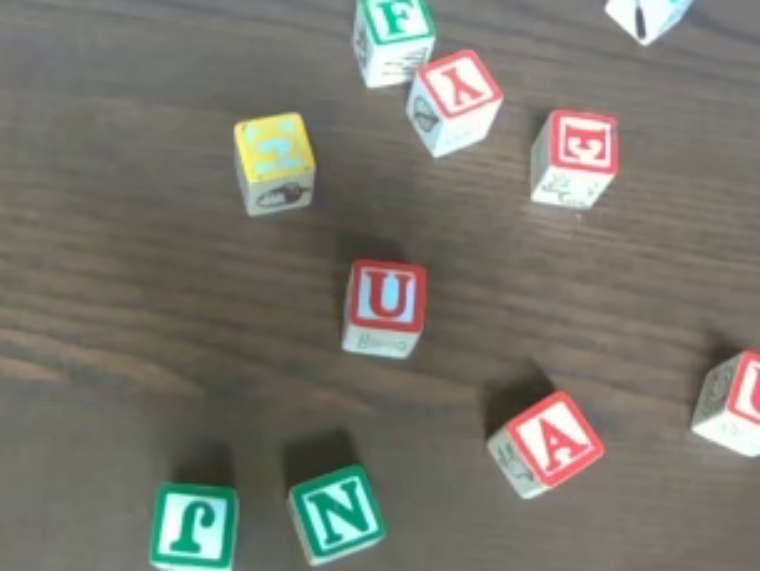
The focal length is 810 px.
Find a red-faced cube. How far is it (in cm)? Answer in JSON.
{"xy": [544, 447], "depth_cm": 31.6}
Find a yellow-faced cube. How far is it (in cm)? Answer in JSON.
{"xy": [272, 138], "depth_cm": 35.0}
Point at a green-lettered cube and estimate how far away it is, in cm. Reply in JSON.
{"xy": [195, 514], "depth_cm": 30.2}
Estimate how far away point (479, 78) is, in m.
0.364
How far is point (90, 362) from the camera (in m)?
0.349
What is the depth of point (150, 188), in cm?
37.5
